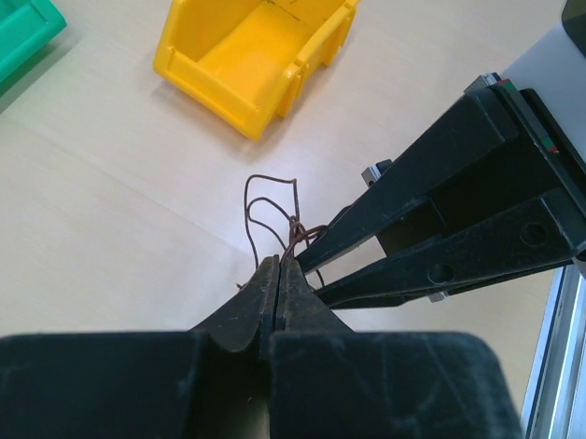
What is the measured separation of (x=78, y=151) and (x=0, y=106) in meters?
0.080

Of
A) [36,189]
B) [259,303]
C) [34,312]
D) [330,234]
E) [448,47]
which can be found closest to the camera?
[259,303]

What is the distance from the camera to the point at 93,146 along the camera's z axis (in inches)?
13.04

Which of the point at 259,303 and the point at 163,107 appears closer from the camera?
the point at 259,303

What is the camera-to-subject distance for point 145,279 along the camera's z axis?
0.992ft

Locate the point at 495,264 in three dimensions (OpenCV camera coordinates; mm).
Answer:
(66, 15, 118)

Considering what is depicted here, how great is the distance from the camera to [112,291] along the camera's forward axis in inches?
11.60

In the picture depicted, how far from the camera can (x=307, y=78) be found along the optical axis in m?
0.402

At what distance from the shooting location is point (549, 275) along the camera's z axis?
38.0 centimetres

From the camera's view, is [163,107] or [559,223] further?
[163,107]

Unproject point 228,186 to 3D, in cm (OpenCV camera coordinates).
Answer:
(-6.1, -3.1, 34.4)

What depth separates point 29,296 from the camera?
28.2 centimetres

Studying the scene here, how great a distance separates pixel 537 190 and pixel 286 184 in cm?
25.7

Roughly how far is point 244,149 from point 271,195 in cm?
5.4

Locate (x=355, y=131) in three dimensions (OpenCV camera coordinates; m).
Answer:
(0.067, -0.094, 0.392)

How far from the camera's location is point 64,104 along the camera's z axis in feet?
1.113

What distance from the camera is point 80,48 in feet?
1.187

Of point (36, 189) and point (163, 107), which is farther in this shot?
point (163, 107)

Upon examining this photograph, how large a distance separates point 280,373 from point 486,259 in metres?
0.110

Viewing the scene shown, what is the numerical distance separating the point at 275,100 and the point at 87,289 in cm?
22.0

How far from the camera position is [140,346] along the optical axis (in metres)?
0.033

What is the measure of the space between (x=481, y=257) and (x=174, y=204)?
0.269 m

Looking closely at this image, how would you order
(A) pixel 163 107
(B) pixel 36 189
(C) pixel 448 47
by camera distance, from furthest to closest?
(C) pixel 448 47, (A) pixel 163 107, (B) pixel 36 189
